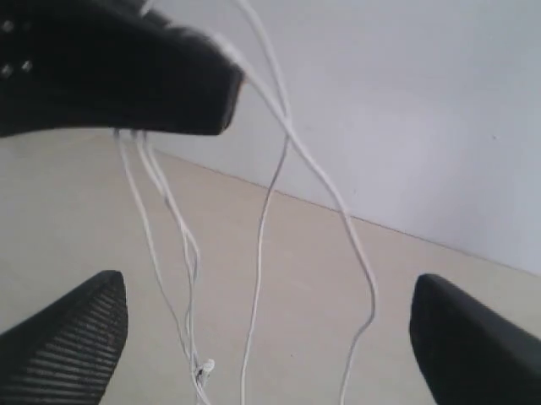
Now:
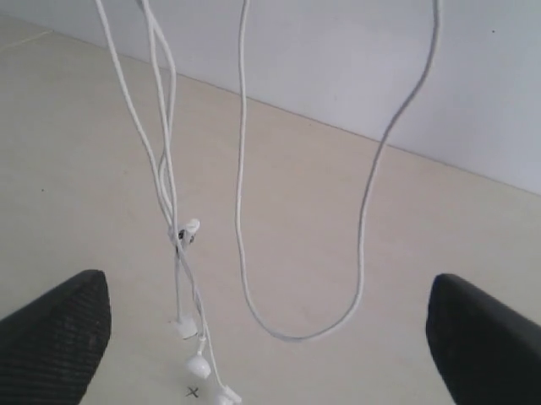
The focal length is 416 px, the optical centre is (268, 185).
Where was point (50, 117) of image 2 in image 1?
[96, 214]
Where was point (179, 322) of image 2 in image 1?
out of view
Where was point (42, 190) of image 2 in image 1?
hidden
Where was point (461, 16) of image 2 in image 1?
[461, 122]
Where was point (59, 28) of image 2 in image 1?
[106, 133]
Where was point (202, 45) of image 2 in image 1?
[232, 146]
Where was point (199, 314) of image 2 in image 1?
out of view
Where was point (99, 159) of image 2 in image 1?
[139, 252]
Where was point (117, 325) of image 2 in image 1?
on the gripper
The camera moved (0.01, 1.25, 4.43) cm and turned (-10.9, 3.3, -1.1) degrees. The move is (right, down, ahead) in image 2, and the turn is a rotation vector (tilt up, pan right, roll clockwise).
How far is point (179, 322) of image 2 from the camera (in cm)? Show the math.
Same point in image 1: out of view, so can't triangulate
Depth ~ 35.3 cm
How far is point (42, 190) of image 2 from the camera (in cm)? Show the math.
Same point in image 1: hidden, so can't triangulate
Depth ~ 47.1 cm
